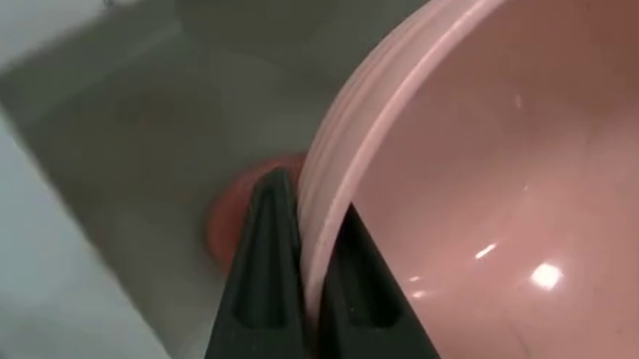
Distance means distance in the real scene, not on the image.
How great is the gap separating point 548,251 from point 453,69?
75 mm

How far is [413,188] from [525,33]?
2.10 inches

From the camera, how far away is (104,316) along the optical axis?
13.8 cm

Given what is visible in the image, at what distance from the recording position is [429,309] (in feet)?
0.55

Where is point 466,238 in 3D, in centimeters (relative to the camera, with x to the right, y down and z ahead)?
(5.1, 2.1, 17.0)

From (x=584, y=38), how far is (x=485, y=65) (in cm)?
2.6

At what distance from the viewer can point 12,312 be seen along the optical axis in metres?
0.11

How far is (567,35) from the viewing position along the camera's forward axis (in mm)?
139

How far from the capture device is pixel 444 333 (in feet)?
0.54

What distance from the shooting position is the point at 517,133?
161mm

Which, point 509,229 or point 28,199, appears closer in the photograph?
point 28,199

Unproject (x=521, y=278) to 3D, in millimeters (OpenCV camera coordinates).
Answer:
(70, 35, 171)

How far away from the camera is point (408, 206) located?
0.522 ft

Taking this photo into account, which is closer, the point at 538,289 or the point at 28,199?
the point at 28,199

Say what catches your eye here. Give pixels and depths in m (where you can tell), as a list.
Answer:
- bowl (527, 240): 0.171 m
- plate (235, 211)

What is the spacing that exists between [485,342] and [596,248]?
0.05 metres

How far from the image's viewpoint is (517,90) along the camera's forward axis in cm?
15.3

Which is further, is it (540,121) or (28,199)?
(540,121)
